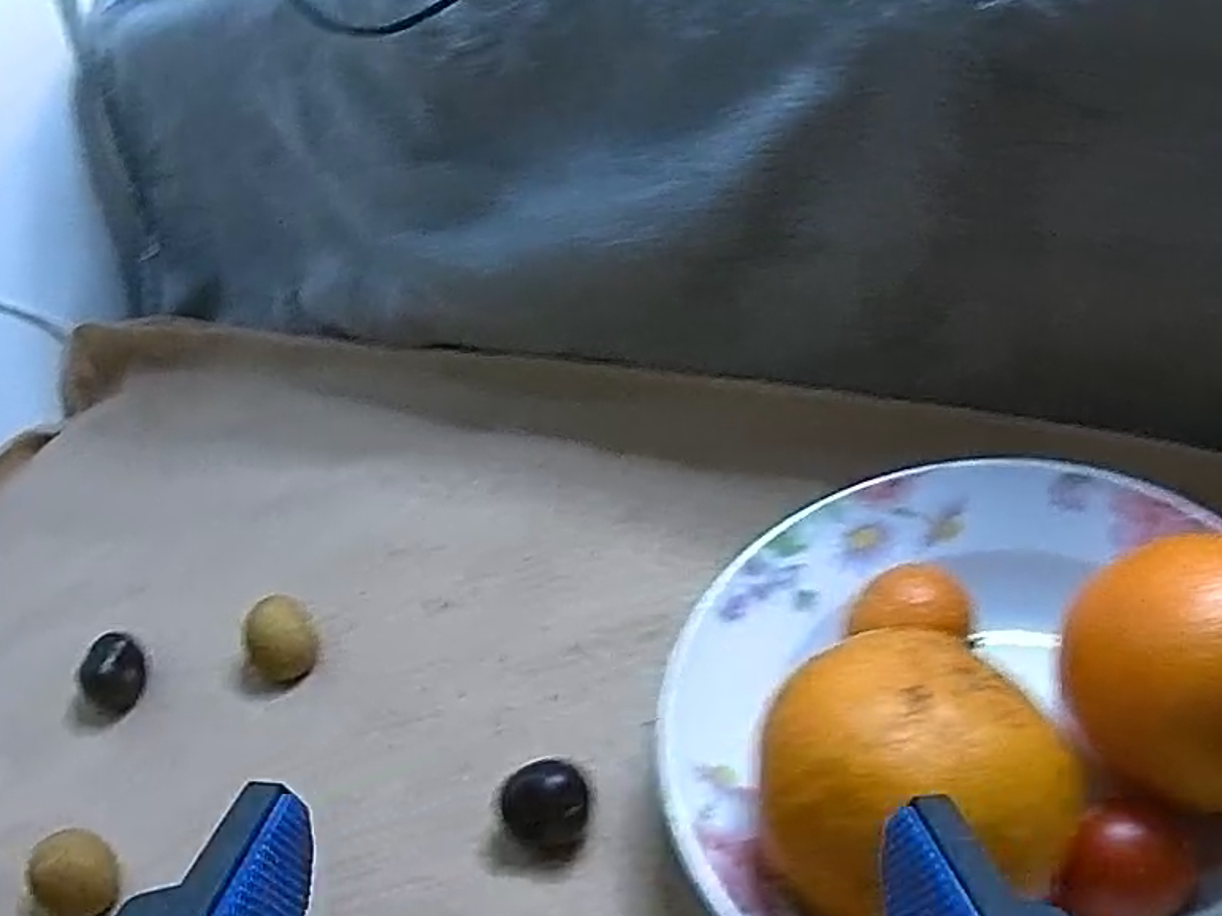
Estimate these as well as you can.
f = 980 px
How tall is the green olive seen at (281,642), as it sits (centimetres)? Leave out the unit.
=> 1.6
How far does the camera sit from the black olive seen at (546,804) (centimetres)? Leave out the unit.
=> 23.6
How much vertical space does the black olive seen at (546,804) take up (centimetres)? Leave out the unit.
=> 1.7
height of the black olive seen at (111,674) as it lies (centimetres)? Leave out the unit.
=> 1.5
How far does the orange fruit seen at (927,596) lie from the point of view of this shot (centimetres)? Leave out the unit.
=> 23.6
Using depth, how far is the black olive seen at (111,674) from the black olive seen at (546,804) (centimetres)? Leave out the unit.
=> 17.2
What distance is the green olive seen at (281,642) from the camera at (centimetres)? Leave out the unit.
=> 30.5
